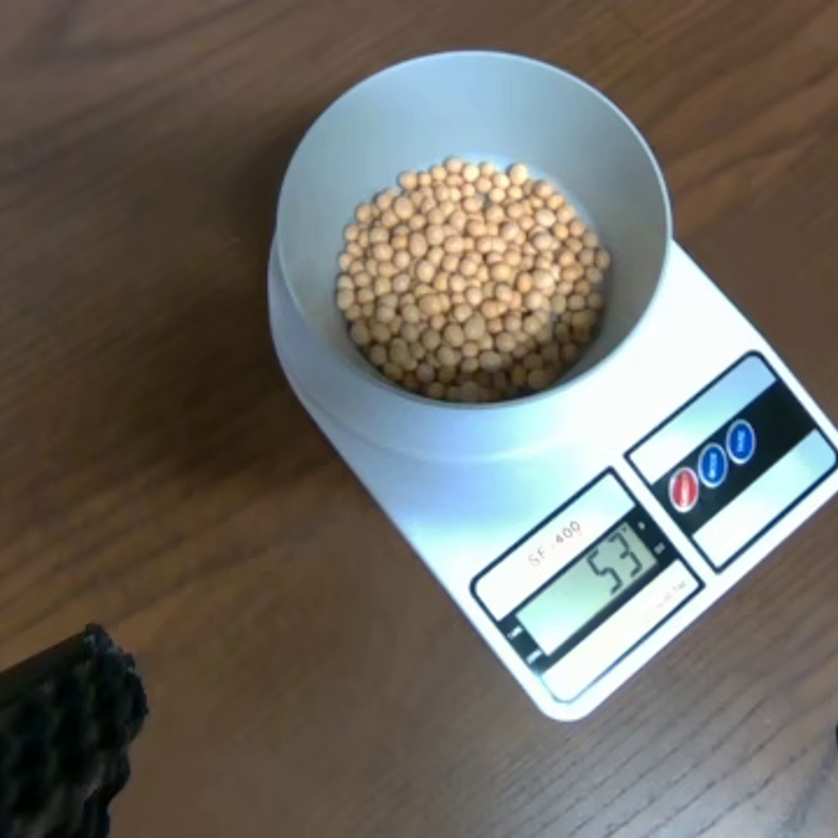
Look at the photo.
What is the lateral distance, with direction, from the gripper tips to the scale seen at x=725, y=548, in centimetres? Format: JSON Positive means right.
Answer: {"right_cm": 8.3}
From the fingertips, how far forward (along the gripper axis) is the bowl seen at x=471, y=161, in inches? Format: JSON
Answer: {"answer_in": 8.6}
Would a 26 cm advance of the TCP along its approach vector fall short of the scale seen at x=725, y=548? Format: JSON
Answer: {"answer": false}
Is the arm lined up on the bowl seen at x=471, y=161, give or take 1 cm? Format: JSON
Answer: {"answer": false}
